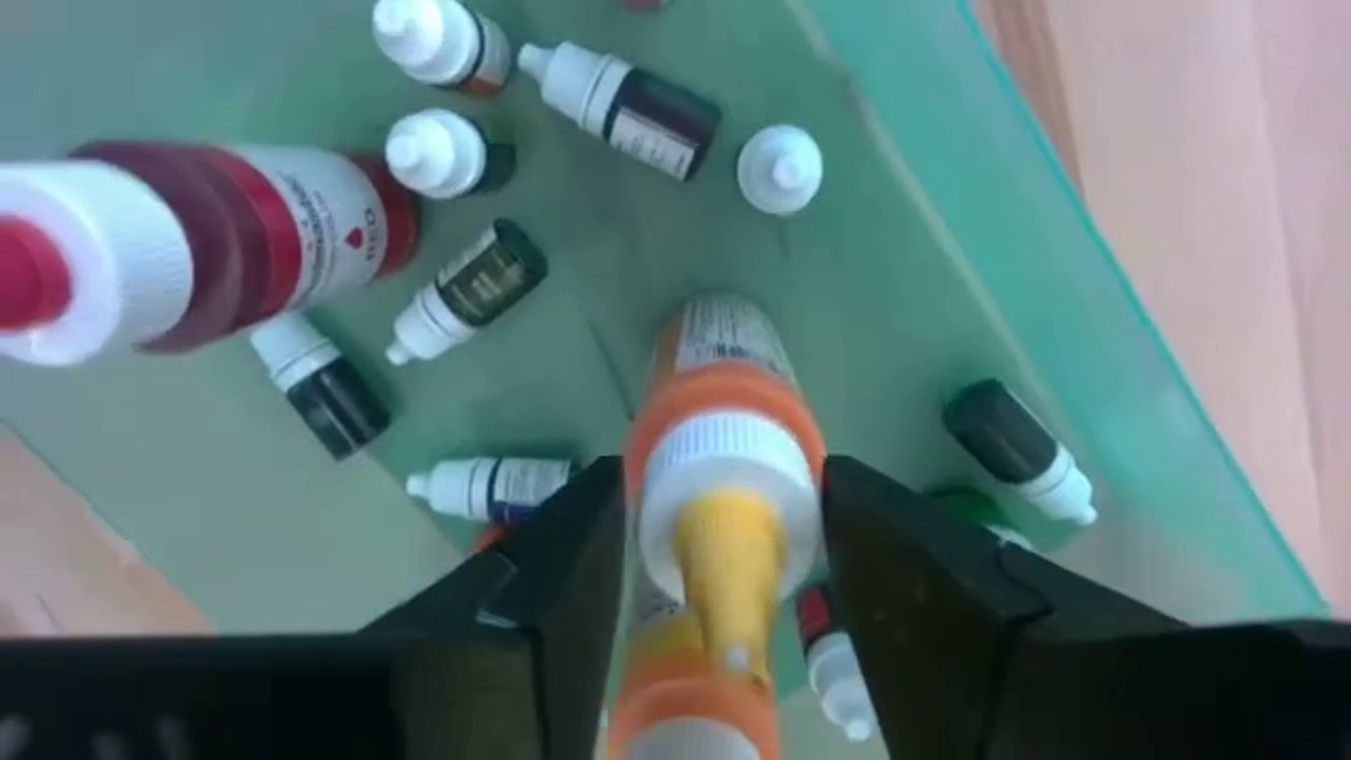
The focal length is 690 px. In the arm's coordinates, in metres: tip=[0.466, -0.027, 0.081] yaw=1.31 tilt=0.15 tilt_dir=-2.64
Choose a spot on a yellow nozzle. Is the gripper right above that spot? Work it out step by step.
Yellow nozzle: pixel (718, 497)
Spot straight below the gripper: (740, 494)
Error right in the image ≈ -0.003 m
Error up in the image ≈ 0.005 m
Image right, in the arm's axes = (cos(yaw), sin(yaw)) = (cos(1.31), sin(1.31)) = (0.258, 0.966)
Image up, in the arm's axes = (-sin(yaw), cos(yaw)) = (-0.966, 0.258)
Move = error right × image right + error up × image up = -0.003 × (0.258, 0.966) + 0.005 × (-0.966, 0.258) = (-0.006, -0.002) m
New position = tip + move = (0.466, -0.027) + (-0.006, -0.002) = (0.460, -0.029) m
Length of the move = √((-0.006)² + (-0.002)²) = 0.006 m
Lined up (within 0.02 m)? 0.006 < 0.02, so yes
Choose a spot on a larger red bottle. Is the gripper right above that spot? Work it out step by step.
Larger red bottle: pixel (233, 222)
Spot straight below the gripper: (740, 494)
Error right in the image ≈ -0.085 m
Error up in the image ≈ 0.043 m
Image right, in the arm's axes = (cos(yaw), sin(yaw)) = (cos(1.31), sin(1.31)) = (0.258, 0.966)
Image up, in the arm's axes = (-sin(yaw), cos(yaw)) = (-0.966, 0.258)
Move = error right × image right + error up × image up = -0.085 × (0.258, 0.966) + 0.043 × (-0.966, 0.258) = (-0.063, -0.071) m
New position = tip + move = (0.466, -0.027) + (-0.063, -0.071) = (0.403, -0.098) m
Length of the move = √((-0.063)² + (-0.071)²) = 0.095 m
Lined up (within 0.02 m)? 0.095 ≥ 0.02, so no
